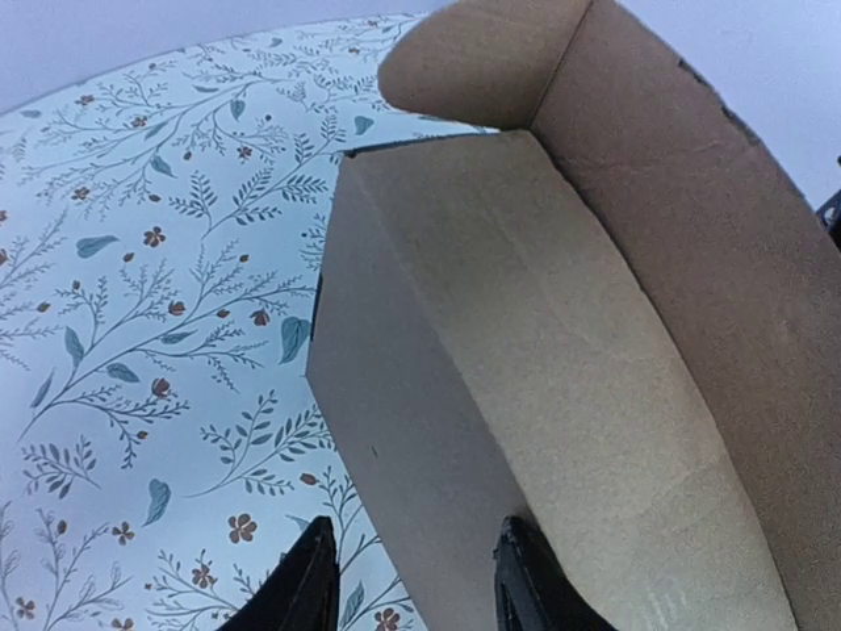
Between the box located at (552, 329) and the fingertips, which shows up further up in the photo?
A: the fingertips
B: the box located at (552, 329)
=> B
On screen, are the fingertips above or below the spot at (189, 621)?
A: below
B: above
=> B
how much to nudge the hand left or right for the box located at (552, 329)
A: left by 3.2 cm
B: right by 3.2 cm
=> B
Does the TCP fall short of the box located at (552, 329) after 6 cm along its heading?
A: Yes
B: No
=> B
